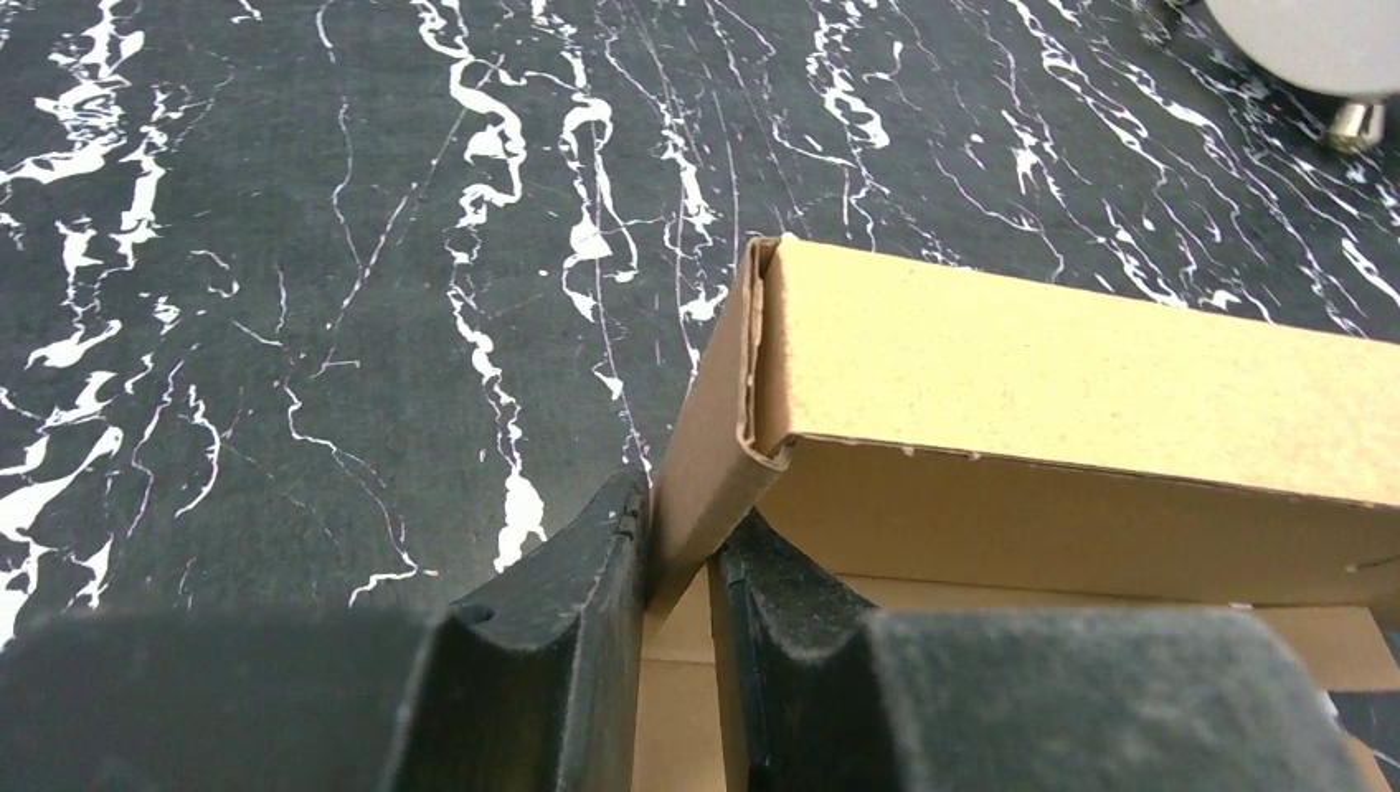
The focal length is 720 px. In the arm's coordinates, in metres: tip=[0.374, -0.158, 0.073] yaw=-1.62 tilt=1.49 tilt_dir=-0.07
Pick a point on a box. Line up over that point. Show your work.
Box: pixel (1007, 441)
Going straight down, the gripper lands at: (675, 487)
Error right in the picture ≈ 0.027 m
Error up in the picture ≈ -0.026 m, after correcting for the viewing angle (in raw pixels, the point is above the landing spot)
Picture right, in the arm's axes = (cos(yaw), sin(yaw)) = (cos(-1.62), sin(-1.62)) = (-0.049, -0.999)
Picture up, in the arm's axes = (-sin(yaw), cos(yaw)) = (0.999, -0.049)
Move = error right · picture right + error up · picture up = 0.027 · (-0.049, -0.999) + (-0.026) · (0.999, -0.049) = (-0.027, -0.026) m
Goal = tip + move = (0.374, -0.158) + (-0.027, -0.026) = (0.347, -0.184) m
Length of the move = √((-0.027)² + (-0.026)²) = 0.037 m
Lined up to begin with (within 0.02 m)? 0.037 ≥ 0.02, so no
